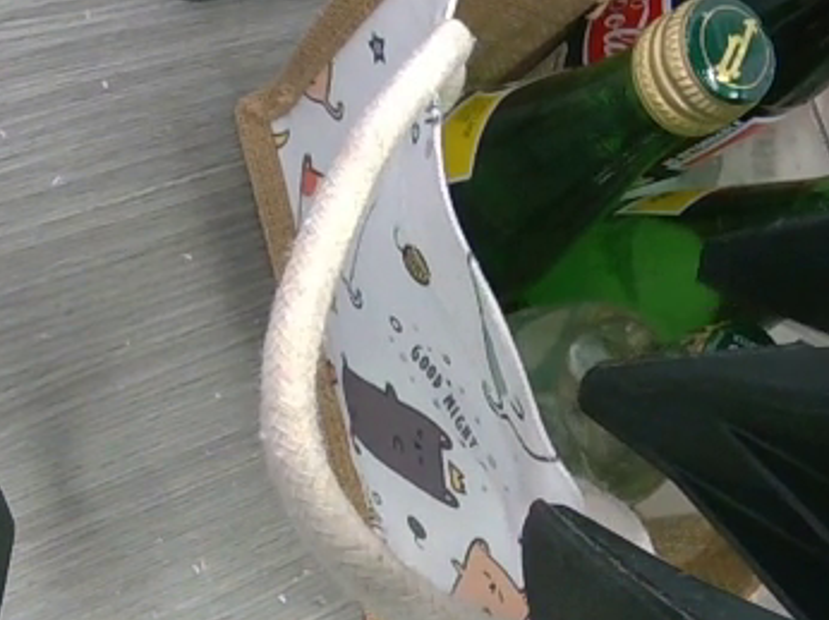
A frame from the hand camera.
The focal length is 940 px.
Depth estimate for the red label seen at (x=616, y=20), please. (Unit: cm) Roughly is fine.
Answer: 27
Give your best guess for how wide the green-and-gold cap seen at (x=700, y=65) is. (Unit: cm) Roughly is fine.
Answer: 3
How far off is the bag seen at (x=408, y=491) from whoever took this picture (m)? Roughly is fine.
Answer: 0.32
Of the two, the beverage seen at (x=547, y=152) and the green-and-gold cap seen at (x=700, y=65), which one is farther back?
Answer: beverage
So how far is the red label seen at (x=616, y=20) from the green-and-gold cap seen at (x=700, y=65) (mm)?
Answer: 84
